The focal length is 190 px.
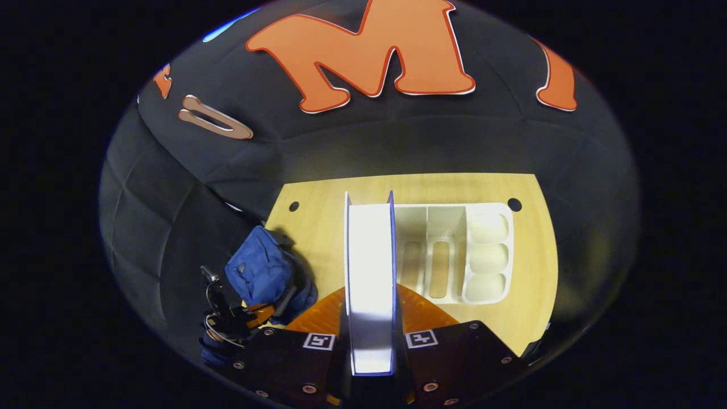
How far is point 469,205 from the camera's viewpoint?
13.18 inches

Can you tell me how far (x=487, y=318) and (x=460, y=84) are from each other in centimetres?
62.8

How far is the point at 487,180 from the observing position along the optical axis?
1.780ft

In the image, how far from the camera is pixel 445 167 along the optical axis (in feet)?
1.830

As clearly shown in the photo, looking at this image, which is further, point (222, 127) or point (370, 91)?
point (222, 127)

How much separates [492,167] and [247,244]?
3.070ft

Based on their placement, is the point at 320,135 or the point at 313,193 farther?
the point at 313,193

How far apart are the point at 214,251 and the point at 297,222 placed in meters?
0.643

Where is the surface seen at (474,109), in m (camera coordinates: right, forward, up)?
(0.229, 0.274, 0.234)

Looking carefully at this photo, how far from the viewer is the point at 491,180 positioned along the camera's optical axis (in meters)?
0.537

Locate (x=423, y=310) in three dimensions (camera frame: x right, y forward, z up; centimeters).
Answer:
(3.7, 9.4, -7.2)

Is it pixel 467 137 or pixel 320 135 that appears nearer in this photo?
pixel 467 137

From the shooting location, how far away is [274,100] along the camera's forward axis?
0.327 metres

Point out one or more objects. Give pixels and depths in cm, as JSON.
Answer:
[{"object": "schoolbag", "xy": [261, 272], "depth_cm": 49.9}, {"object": "bookshelf", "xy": [454, 249], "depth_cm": 45.4}]

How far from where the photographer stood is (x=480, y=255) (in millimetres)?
294

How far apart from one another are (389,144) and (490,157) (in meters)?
0.318

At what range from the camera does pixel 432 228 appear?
448 mm

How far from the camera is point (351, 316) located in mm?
107
